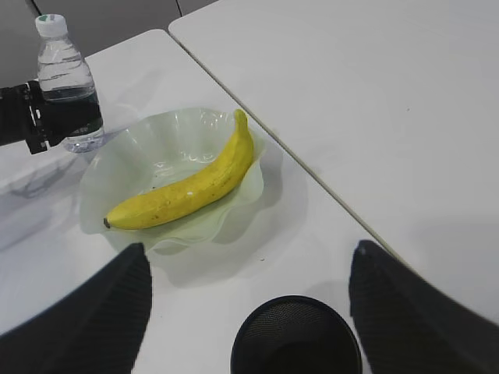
Sideways, where's the upright bottle @ (69, 86) compared to the fingertips? Use inches. Round it. Return JSON. Use signs: + is right. -> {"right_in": -8}
Quick one: depth of the upright bottle @ (69, 86)? Use inches. Round it. Return JSON. -> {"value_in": 18}
